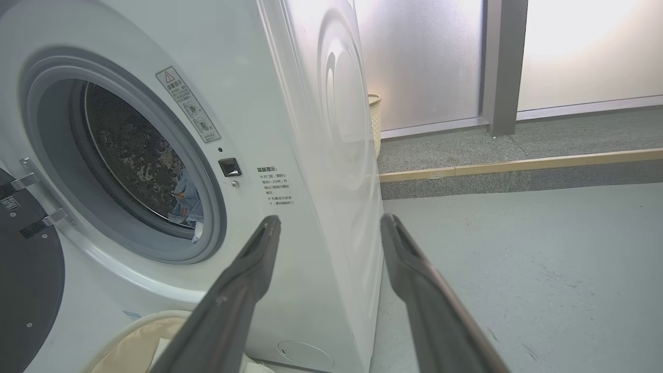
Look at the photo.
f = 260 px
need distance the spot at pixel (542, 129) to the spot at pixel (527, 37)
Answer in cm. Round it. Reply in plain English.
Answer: The spot at pixel (542, 129) and the spot at pixel (527, 37) sit about 36 cm from each other.
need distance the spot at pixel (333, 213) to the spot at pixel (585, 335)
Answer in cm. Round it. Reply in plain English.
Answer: The spot at pixel (333, 213) and the spot at pixel (585, 335) sit about 60 cm from each other.
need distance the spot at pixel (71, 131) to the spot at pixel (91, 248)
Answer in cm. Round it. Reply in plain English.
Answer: The spot at pixel (71, 131) and the spot at pixel (91, 248) sit about 24 cm from each other.
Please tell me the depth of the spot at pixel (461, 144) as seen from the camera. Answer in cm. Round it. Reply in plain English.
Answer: Relative to the camera, the spot at pixel (461, 144) sits at a depth of 105 cm.
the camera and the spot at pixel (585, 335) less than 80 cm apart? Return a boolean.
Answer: true
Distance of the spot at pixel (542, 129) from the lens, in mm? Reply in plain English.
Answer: The z-distance from the camera to the spot at pixel (542, 129) is 999 mm.
